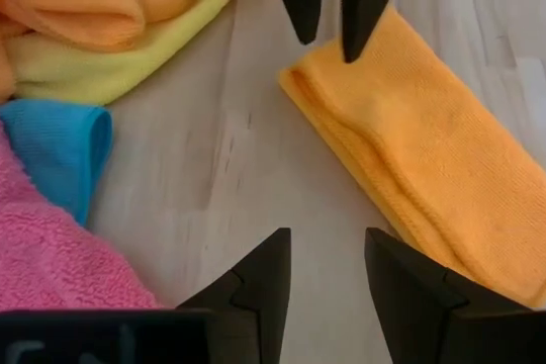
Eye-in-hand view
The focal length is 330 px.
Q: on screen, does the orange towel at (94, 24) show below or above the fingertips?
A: In the picture, the orange towel at (94, 24) is above the fingertips.
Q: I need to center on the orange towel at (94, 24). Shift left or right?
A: Left, no doubt.
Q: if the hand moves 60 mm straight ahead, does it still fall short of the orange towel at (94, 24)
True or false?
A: true
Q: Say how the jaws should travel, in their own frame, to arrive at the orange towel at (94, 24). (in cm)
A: The gripper should go 13.8 cm to the left, 7.7 cm up and 12.2 cm forward.
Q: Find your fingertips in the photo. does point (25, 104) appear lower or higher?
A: Point (25, 104) is higher in the photo.
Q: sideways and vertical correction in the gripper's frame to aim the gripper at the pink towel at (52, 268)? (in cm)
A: The in-plane displacement from the gripper axis to the pink towel at (52, 268) amounts to 12.1 cm to the left and 2.9 cm down.
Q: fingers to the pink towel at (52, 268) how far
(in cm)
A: roughly 12.7 cm
